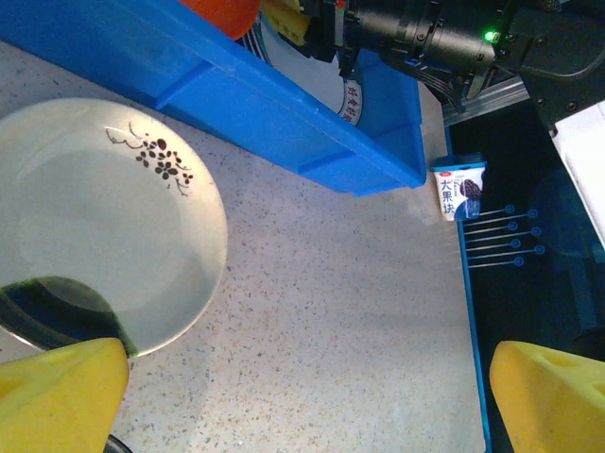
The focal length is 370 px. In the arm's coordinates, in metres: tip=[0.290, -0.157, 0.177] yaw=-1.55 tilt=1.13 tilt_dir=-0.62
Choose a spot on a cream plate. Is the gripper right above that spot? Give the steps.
Cream plate: at (104, 226)
Going straight down, the gripper lands at: (64, 354)
Error right in the image ≈ 0.007 m
Error up in the image ≈ 0.073 m
Image right, in the arm's axes = (cos(yaw), sin(yaw)) = (cos(-1.55), sin(-1.55)) = (0.021, -1.000)
Image up, in the arm's axes = (-sin(yaw), cos(yaw)) = (1.000, 0.021)
Move = error right × image right + error up × image up = 0.007 × (0.021, -1.000) + 0.073 × (1.000, 0.021) = (0.073, -0.005) m
New position = tip + move = (0.290, -0.157) + (0.073, -0.005) = (0.363, -0.162) m
Length of the move = √(0.073² + (-0.005)²) = 0.073 m
Lined up (within 0.02 m)? 0.073 ≥ 0.02, so no
